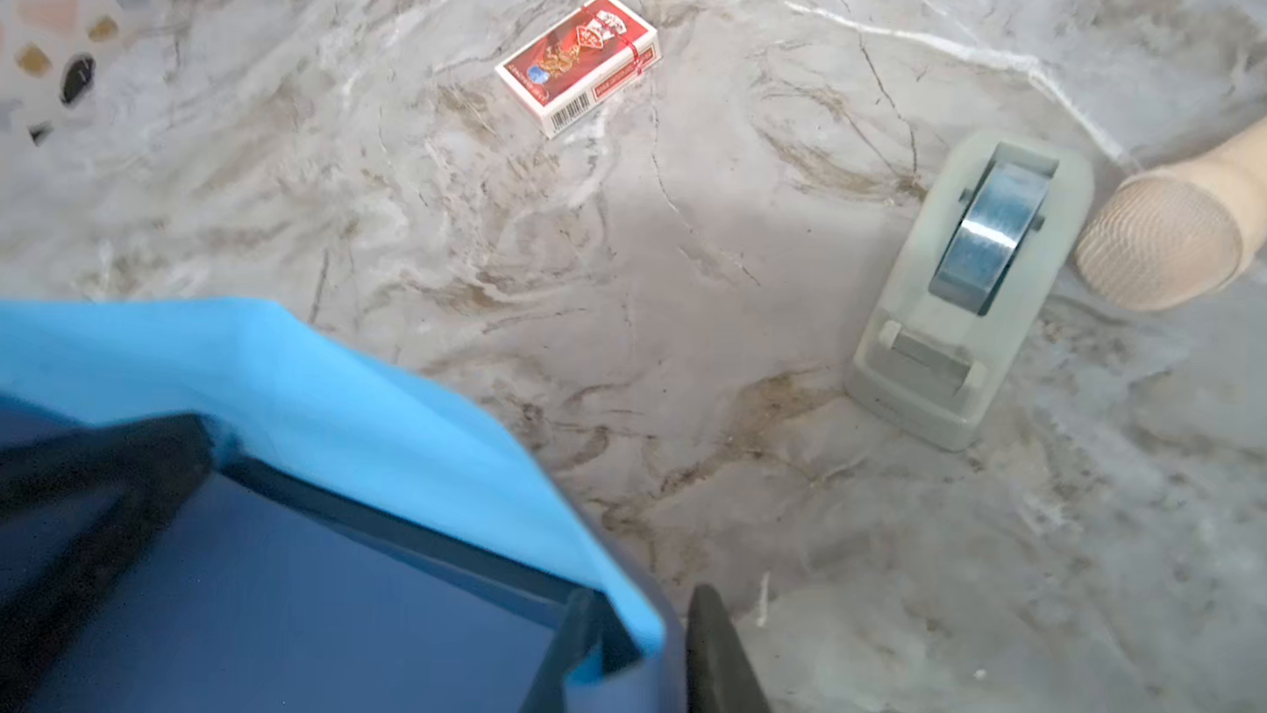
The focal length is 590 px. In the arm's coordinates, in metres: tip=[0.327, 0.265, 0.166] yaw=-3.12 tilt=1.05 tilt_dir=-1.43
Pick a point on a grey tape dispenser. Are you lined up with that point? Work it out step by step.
Grey tape dispenser: pixel (974, 280)
Spot straight below the gripper: (637, 618)
Gap right in the picture ≈ 0.107 m
Gap up in the picture ≈ 0.110 m
Picture right, in the arm's axes = (cos(yaw), sin(yaw)) = (cos(-3.12), sin(-3.12)) = (-1.000, -0.022)
Picture up, in the arm's axes = (-sin(yaw), cos(yaw)) = (0.022, -1.000)
Move = gap right × picture right + gap up × picture up = 0.107 × (-1.000, -0.022) + 0.110 × (0.022, -1.000) = (-0.105, -0.112) m
New position = tip + move = (0.327, 0.265) + (-0.105, -0.112) = (0.222, 0.153) m
Distance to move = √((-0.105)² + (-0.112)²) = 0.154 m
Lined up (within 0.02 m)? 0.154 ≥ 0.02, so no
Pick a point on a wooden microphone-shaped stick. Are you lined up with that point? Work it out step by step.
Wooden microphone-shaped stick: pixel (1237, 170)
Spot straight below the gripper: (637, 618)
Gap right in the picture ≈ 0.210 m
Gap up in the picture ≈ 0.141 m
Picture right, in the arm's axes = (cos(yaw), sin(yaw)) = (cos(-3.12), sin(-3.12)) = (-1.000, -0.022)
Picture up, in the arm's axes = (-sin(yaw), cos(yaw)) = (0.022, -1.000)
Move = gap right × picture right + gap up × picture up = 0.210 × (-1.000, -0.022) + 0.141 × (0.022, -1.000) = (-0.207, -0.146) m
New position = tip + move = (0.327, 0.265) + (-0.207, -0.146) = (0.120, 0.119) m
Distance to move = √((-0.207)² + (-0.146)²) = 0.253 m
Lined up (within 0.02 m)? 0.253 ≥ 0.02, so no
